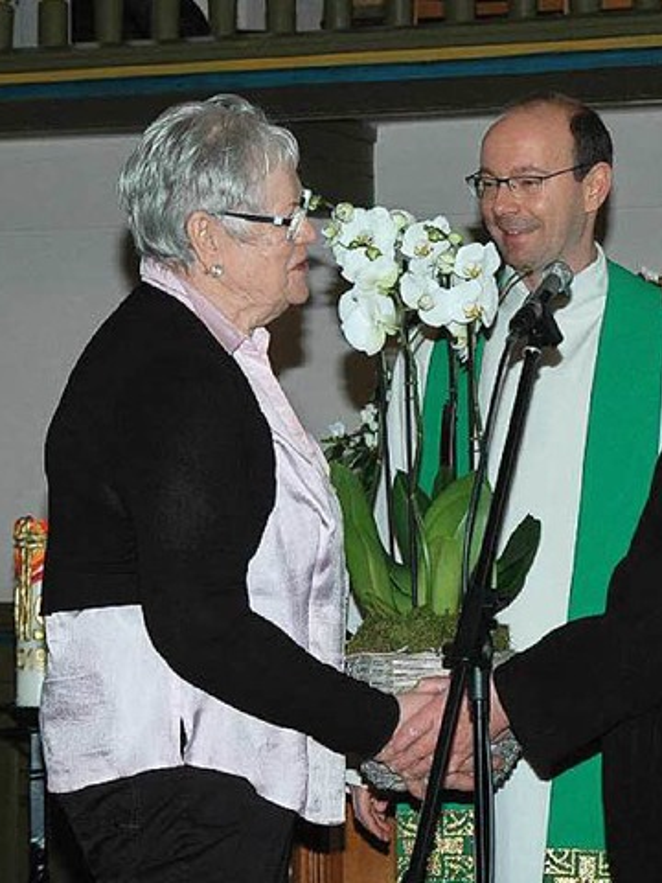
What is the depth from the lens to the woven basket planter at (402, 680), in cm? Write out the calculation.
Edges: (345, 657), (508, 657)
True size across the line of sight ≈ 27.1 cm
Apparent size = 508 − 345 = 163 px
Focal length ≈ 2280 px
Depth = focal length × true size ÷ apparent size = 2280 × 27.1 ÷ 163 = 379.1 cm
